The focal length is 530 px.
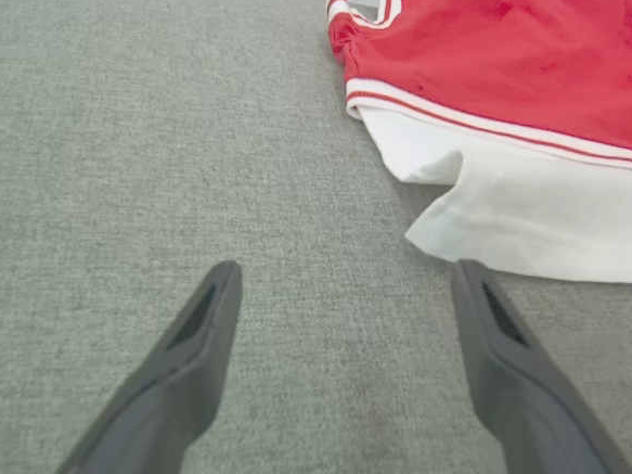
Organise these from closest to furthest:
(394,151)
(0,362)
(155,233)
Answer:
(0,362) → (155,233) → (394,151)

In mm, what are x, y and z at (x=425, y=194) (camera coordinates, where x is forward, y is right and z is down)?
(186, 38, -15)

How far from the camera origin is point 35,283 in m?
0.130

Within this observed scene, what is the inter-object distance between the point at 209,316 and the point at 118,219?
72 millimetres

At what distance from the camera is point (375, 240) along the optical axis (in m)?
0.165

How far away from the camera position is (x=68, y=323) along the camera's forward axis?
12.5cm

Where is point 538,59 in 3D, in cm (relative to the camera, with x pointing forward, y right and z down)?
(27.3, 11.6, -9.4)

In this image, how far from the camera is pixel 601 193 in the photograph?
177 millimetres

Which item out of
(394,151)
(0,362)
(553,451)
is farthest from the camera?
(394,151)

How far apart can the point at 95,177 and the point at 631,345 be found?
0.169 m

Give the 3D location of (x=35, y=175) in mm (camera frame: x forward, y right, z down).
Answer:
(154, -80, -18)

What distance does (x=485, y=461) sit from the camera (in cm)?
12.5

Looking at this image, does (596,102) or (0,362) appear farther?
(596,102)

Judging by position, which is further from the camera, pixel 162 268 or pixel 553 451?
pixel 162 268

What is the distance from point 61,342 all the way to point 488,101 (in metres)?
0.200

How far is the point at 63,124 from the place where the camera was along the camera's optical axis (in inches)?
6.79

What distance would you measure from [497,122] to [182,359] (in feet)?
0.578

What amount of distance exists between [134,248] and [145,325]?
0.024 m

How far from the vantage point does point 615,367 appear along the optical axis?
15.3cm

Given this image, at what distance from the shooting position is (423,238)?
0.508 feet

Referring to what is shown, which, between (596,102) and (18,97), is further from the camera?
(596,102)

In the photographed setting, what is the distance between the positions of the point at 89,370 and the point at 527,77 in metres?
0.239

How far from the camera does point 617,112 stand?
258 millimetres
